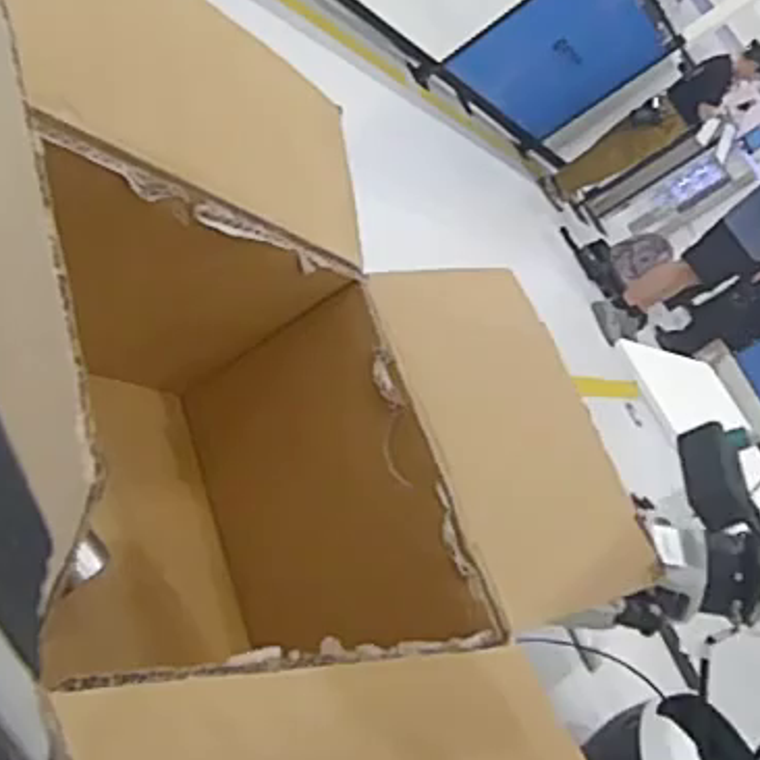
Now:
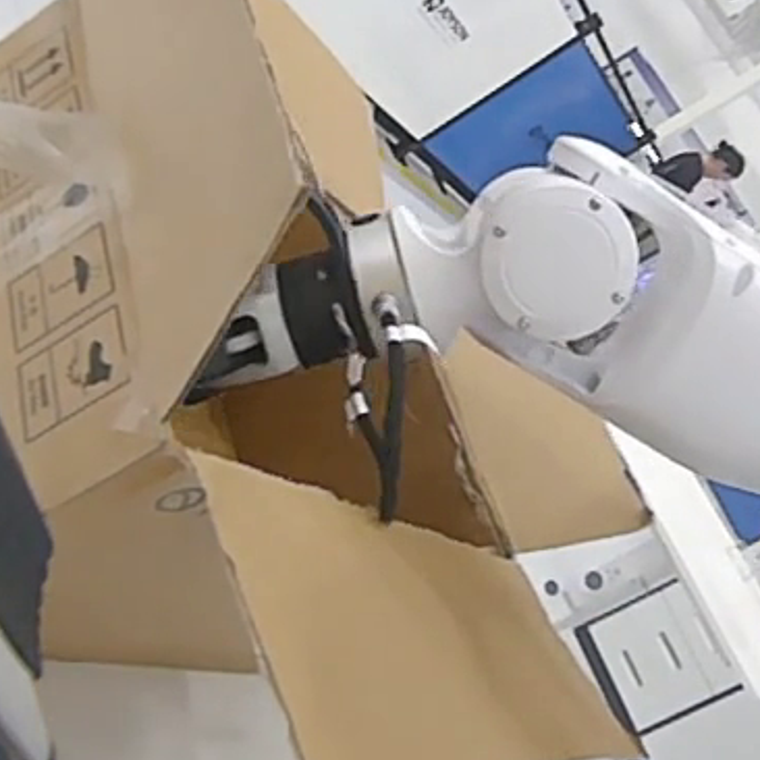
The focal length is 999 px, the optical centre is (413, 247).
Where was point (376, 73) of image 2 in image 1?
out of view
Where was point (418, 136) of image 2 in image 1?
[439, 58]
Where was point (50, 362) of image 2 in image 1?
out of view
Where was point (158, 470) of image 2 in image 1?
hidden
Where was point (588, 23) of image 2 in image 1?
out of view
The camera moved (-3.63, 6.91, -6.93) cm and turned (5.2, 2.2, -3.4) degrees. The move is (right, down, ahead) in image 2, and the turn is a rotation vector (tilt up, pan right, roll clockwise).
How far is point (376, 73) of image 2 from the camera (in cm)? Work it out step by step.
Match in image 1: out of view, so can't triangulate
Depth ≈ 417.2 cm
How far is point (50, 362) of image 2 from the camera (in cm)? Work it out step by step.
Match in image 1: out of view, so can't triangulate
Depth ≈ 33.8 cm
